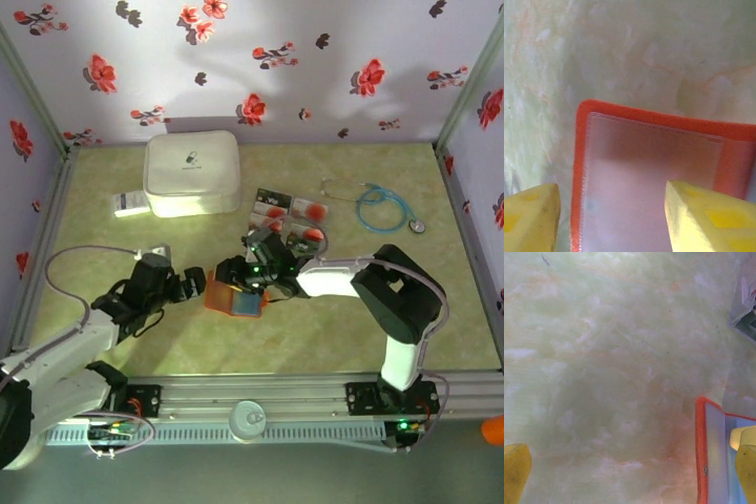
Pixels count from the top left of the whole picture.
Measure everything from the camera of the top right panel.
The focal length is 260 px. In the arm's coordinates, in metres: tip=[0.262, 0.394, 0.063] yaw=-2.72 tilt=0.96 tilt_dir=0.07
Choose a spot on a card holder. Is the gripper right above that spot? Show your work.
Card holder: pixel (659, 159)
Going straight down, the gripper lands at: (654, 176)
Offset right in the picture: about 0.000 m
Offset up in the picture: about 0.007 m
Picture right, in the arm's axes = (cos(yaw), sin(yaw)) = (cos(-2.72), sin(-2.72)) = (-0.912, -0.409)
Picture up, in the arm's axes = (-sin(yaw), cos(yaw)) = (0.409, -0.912)
Move = offset right * picture right + offset up * picture up = 0.000 * (-0.912, -0.409) + 0.007 * (0.409, -0.912) = (0.003, -0.006) m
Target = tip + move = (0.262, 0.394) + (0.003, -0.006) = (0.265, 0.388) m
Length of the move = sqrt(0.003^2 + (-0.006)^2) = 0.007 m
Lined up (within 0.02 m)? 0.007 < 0.02, so yes
